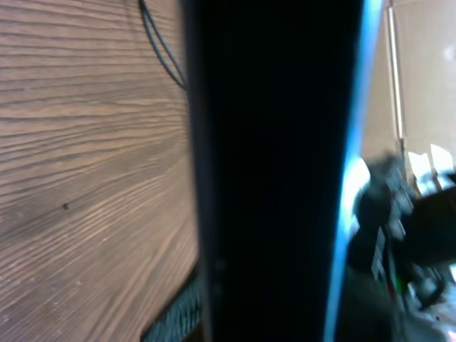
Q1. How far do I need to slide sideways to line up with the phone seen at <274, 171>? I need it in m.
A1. 0.003 meters to the right.

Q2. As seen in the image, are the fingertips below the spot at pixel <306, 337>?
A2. No.

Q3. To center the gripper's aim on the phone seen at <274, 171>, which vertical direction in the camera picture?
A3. Up.

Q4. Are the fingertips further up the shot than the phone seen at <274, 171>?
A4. No.

